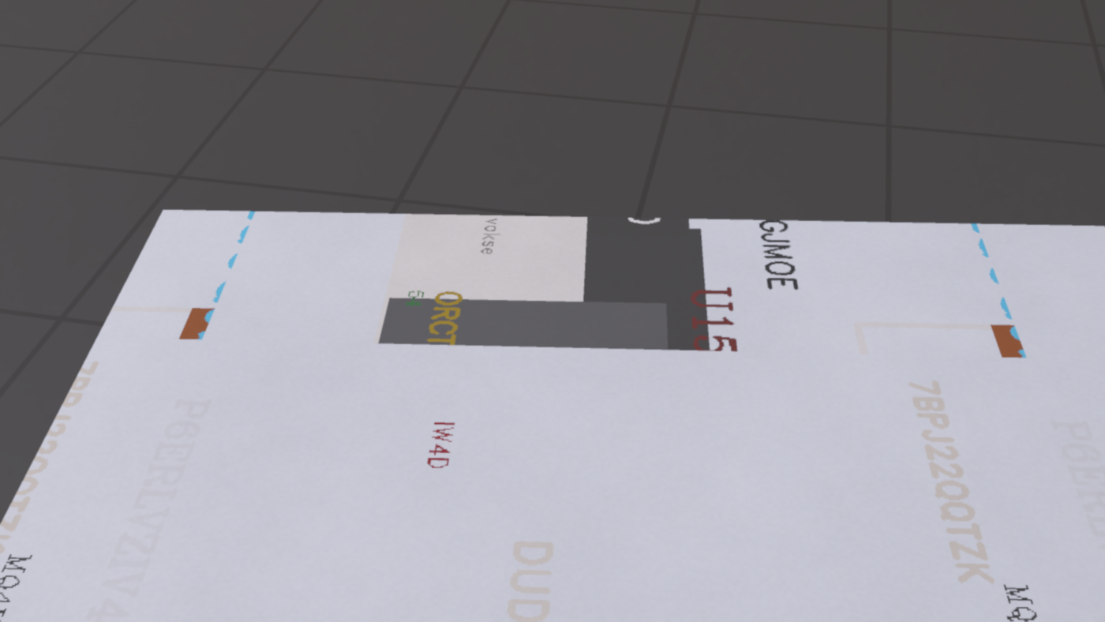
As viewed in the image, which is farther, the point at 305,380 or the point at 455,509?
the point at 305,380

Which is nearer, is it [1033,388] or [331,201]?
[1033,388]

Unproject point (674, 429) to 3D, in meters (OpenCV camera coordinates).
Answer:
(0.019, 0.019, 0.202)

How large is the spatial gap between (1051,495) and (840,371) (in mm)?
39

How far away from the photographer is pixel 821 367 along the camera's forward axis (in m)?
0.21

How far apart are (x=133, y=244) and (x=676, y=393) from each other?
0.13 meters

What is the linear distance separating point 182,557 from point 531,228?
9.5 centimetres

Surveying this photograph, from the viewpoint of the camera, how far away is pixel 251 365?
8.48 inches

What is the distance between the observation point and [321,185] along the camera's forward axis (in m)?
0.28

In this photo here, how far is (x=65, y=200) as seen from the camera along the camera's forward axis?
280 millimetres

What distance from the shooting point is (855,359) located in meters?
0.21

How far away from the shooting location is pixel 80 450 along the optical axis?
200 mm

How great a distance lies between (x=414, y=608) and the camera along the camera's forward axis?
0.573 ft

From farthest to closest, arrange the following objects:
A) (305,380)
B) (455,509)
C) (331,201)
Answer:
(331,201), (305,380), (455,509)

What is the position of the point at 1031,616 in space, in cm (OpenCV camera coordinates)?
(6.5, 4.1, 17.2)

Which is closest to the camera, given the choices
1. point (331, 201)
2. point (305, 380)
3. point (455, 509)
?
point (455, 509)

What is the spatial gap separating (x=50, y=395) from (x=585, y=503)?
104mm

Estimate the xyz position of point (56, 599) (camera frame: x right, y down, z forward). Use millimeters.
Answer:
(-69, 40, 177)

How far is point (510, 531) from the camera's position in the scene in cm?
18.5

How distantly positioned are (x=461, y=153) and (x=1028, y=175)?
0.418ft

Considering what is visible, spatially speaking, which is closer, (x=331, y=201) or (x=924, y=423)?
(x=924, y=423)

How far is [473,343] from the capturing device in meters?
0.22

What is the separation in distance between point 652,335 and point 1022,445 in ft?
0.20
